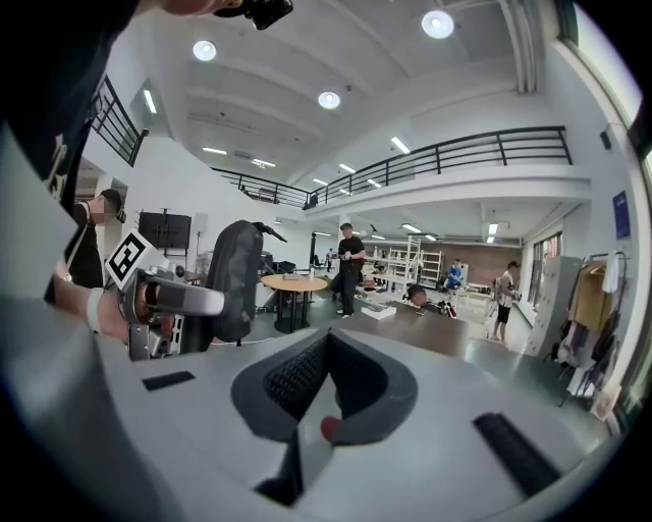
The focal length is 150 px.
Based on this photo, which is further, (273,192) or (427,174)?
(273,192)

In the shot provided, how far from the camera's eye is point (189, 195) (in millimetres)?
2688

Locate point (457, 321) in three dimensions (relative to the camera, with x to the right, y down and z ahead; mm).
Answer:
(1110, 548, 1040)

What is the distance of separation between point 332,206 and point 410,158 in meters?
2.596

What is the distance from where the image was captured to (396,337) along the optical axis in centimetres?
84.3

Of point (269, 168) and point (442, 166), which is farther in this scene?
point (269, 168)

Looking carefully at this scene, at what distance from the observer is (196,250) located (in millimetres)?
2961

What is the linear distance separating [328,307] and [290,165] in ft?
23.467

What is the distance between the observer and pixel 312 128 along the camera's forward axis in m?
4.571

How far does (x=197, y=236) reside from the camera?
115.88 inches

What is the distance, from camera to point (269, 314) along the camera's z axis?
2.609 meters

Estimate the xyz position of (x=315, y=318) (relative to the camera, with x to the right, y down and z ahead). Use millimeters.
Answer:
(-240, 1106, 2693)

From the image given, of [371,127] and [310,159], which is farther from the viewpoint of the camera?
[310,159]

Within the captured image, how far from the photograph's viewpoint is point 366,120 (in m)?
3.703

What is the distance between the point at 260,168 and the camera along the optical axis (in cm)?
760.1

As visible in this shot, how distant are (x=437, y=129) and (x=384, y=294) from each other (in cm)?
416.4

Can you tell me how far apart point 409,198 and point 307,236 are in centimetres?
505.1
